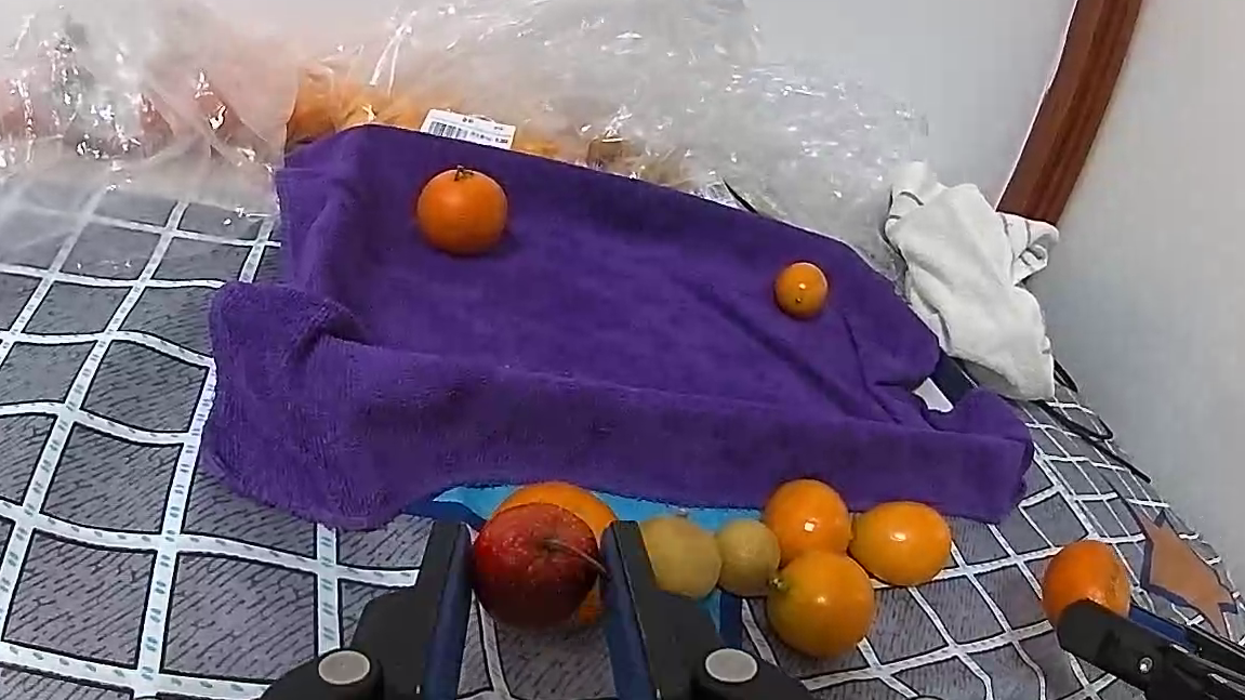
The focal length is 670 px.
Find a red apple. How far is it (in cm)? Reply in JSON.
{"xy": [535, 563], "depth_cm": 11.1}
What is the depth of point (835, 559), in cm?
18.1
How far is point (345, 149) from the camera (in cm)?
29.9
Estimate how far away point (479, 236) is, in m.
0.299
